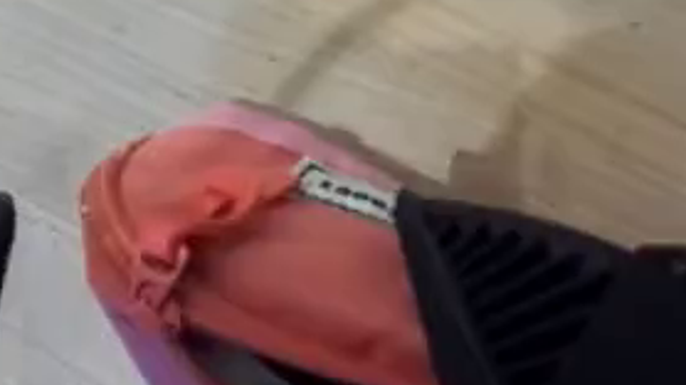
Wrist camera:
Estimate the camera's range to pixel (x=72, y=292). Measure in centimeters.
Measured from the camera, pixel (x=72, y=292) is 29.7 cm away.
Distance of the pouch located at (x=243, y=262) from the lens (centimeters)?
The range from the camera to the pouch located at (x=243, y=262) is 20.2 cm.
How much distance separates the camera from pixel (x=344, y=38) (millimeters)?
Pixel (x=344, y=38) appears at a camera distance of 268 mm.
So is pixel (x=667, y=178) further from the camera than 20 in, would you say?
No
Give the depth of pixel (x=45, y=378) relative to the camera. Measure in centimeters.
The distance from the camera to pixel (x=45, y=378) is 30.3 cm.
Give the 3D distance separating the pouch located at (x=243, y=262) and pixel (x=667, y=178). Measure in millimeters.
Measured point to point, the pouch located at (x=243, y=262) and pixel (x=667, y=178) are 123 mm apart.
